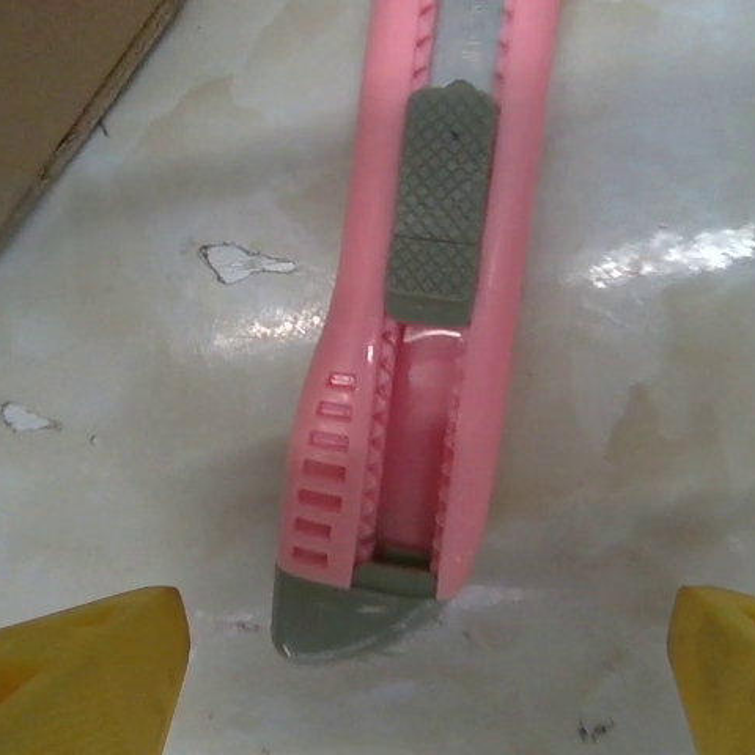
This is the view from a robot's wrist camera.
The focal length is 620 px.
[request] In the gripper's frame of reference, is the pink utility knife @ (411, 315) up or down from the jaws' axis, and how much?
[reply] It's 4.0 cm up.
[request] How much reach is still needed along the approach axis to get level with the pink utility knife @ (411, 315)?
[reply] 2.4 cm or so.
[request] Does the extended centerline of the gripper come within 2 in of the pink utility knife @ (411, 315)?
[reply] yes
